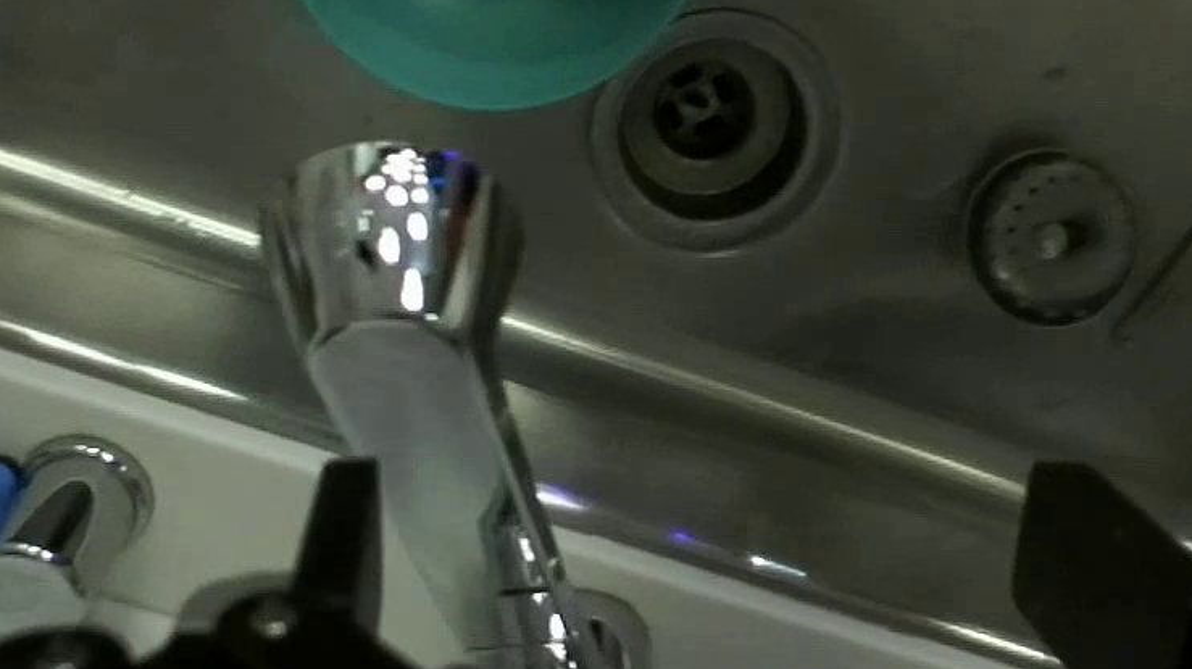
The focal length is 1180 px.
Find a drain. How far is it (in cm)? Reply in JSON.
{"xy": [716, 115], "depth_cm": 54.4}
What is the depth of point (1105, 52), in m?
0.521
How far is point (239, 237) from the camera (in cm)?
56.1
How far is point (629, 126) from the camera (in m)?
0.549
